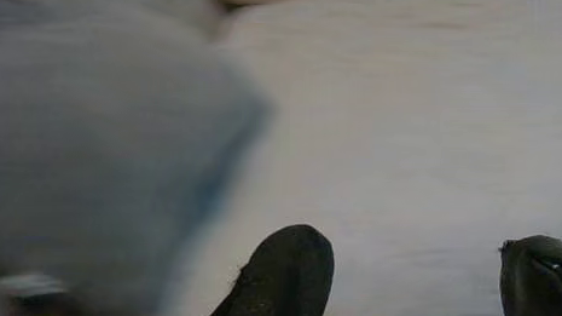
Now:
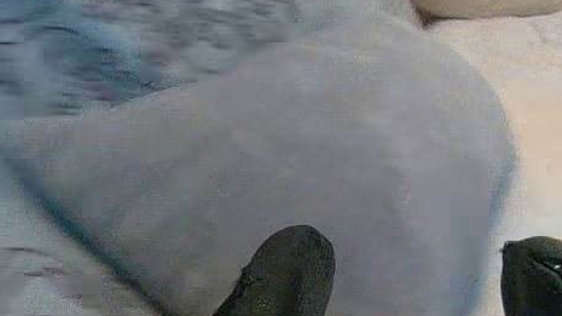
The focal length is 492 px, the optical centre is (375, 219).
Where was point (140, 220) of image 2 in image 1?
out of view
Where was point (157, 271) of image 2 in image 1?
out of view
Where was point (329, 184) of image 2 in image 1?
[33, 127]
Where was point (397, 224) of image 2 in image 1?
[97, 149]
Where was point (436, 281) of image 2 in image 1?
[142, 186]
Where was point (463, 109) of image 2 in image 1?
[181, 69]
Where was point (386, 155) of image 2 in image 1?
[86, 104]
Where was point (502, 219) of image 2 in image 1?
[246, 152]
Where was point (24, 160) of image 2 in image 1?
out of view
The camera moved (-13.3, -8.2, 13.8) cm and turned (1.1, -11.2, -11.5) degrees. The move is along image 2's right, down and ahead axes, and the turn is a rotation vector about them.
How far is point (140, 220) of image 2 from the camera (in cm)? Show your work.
Match in image 1: out of view, so can't triangulate
Depth by eye ≈ 23.0 cm
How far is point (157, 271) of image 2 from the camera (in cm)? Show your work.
Match in image 1: out of view, so can't triangulate
Depth by eye ≈ 23.1 cm
